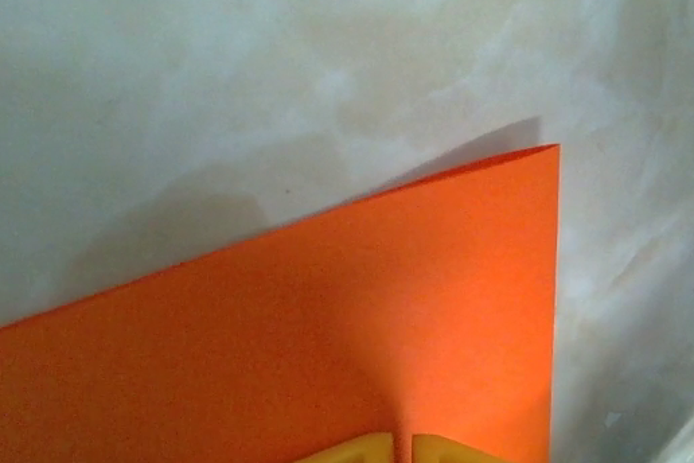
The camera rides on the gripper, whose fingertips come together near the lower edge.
Which way, and how far, should the hand shift sideways to be centered on the partly orange-red paper sheet at (x=396, y=310)? Give it in mm. Use signs: + is right.
-1
So how far away from us is the partly orange-red paper sheet at (x=396, y=310) in this picture? Give it in mm.
84
What is the vertical displacement of the partly orange-red paper sheet at (x=396, y=310) from the gripper axis in the gripper's frame? Give it in mm. Count up as positive.
29
